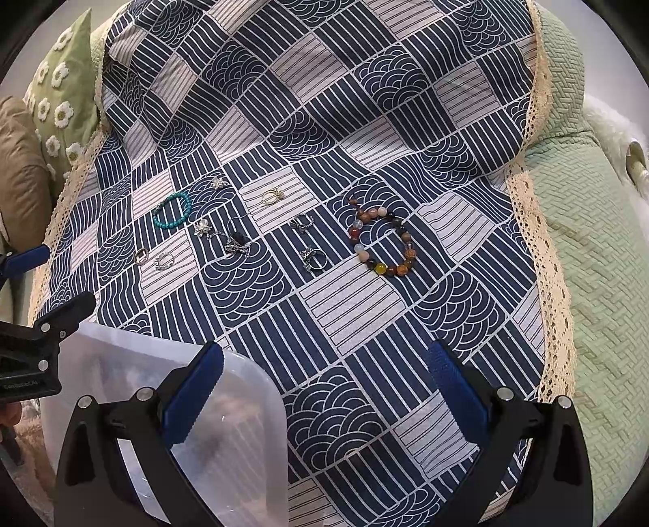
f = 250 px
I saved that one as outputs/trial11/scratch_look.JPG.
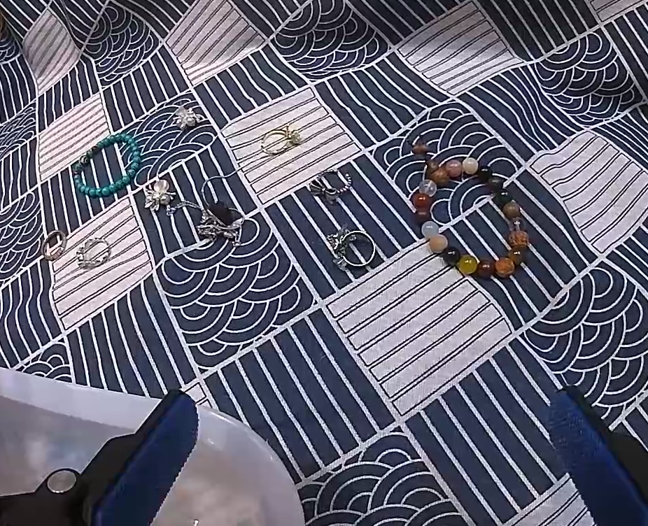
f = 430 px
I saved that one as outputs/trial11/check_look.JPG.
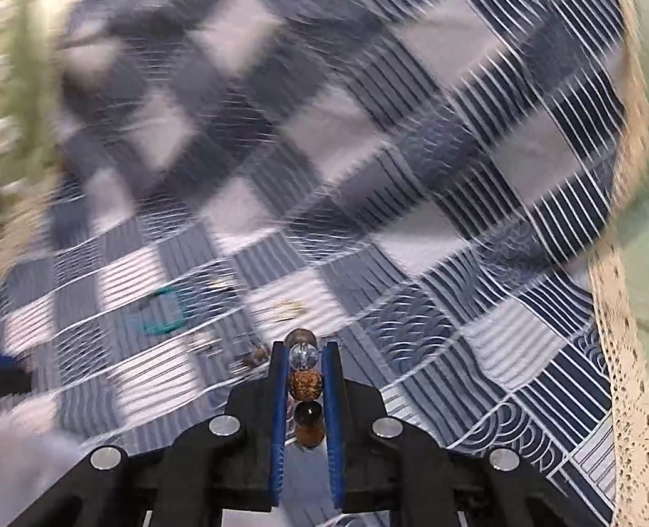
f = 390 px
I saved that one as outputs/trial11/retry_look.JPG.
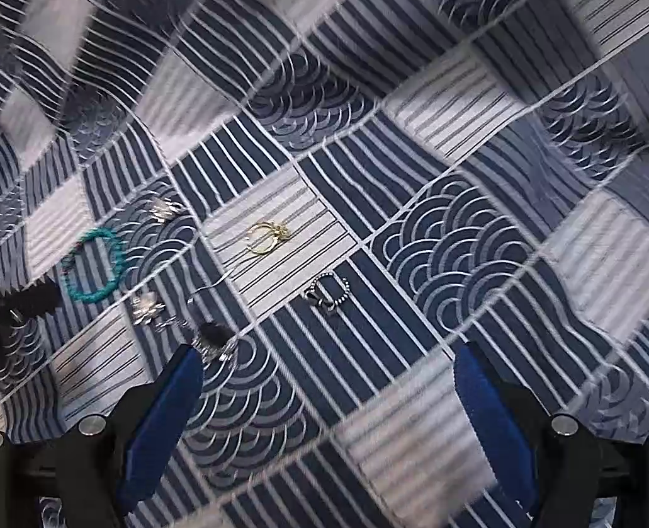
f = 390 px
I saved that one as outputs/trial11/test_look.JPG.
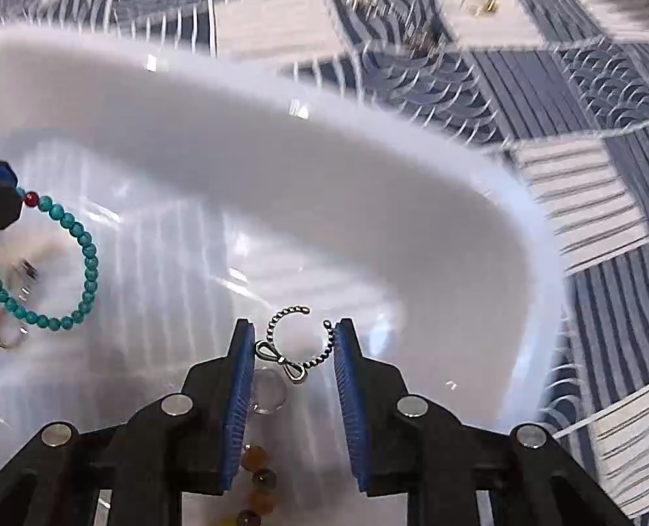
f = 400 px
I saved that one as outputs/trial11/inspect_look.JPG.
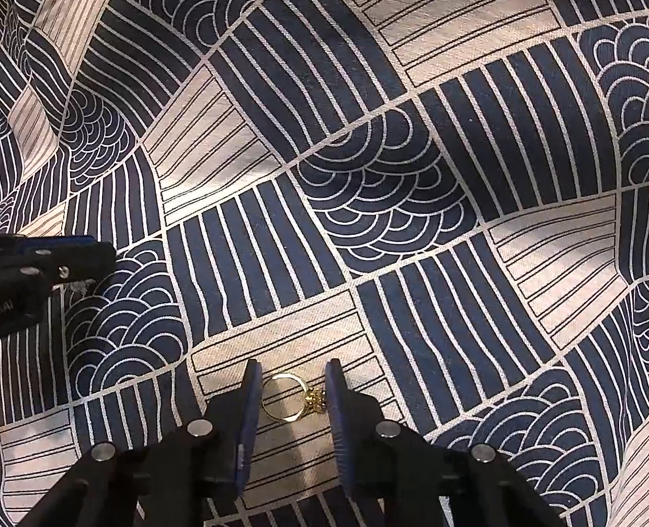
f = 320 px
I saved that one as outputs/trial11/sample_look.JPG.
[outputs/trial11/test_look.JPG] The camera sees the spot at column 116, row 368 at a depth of 21.5 centimetres.
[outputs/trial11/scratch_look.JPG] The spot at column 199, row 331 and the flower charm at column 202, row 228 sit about 11.4 centimetres from each other.
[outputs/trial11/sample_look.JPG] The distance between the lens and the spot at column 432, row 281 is 13.8 centimetres.
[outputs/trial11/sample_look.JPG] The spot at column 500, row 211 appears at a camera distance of 13.7 centimetres.
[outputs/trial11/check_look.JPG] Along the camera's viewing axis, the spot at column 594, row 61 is 24.8 centimetres out.
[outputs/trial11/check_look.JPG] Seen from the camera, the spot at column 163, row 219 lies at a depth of 26.3 centimetres.
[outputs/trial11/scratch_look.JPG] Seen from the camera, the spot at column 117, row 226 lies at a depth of 26.8 centimetres.
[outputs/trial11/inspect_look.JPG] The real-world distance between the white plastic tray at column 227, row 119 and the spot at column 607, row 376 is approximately 20.7 centimetres.
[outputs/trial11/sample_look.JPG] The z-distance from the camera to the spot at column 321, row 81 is 12.4 centimetres.
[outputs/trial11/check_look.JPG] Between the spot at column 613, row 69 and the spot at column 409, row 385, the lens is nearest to the spot at column 409, row 385.
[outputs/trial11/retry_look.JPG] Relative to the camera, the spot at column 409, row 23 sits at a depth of 29.2 centimetres.
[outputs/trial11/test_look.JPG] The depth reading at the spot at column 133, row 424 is 7.7 centimetres.
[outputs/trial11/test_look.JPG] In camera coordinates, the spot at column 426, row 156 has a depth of 23.3 centimetres.
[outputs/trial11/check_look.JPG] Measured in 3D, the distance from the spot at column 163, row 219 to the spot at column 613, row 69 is 33.3 centimetres.
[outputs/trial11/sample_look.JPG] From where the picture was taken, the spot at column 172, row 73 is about 14.0 centimetres away.
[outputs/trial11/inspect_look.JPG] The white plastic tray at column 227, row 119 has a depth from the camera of 12.5 centimetres.
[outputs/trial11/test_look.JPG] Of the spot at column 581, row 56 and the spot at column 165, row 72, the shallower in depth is the spot at column 581, row 56.
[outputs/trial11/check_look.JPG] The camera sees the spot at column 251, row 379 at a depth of 21.2 centimetres.
